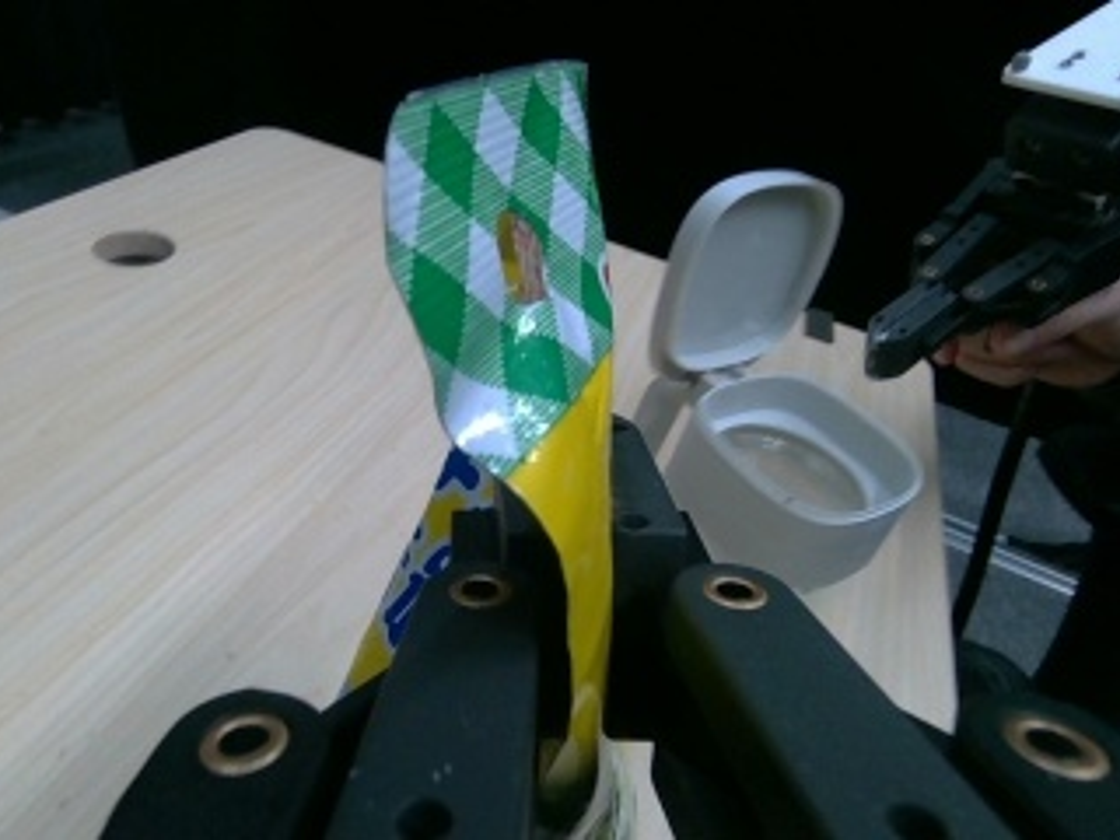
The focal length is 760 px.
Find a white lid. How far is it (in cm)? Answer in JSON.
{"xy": [757, 232], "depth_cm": 27.6}
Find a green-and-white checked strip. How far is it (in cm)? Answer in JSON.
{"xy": [495, 358], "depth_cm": 7.1}
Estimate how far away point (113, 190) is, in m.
0.56
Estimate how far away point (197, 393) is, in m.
0.40
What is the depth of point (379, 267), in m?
0.53
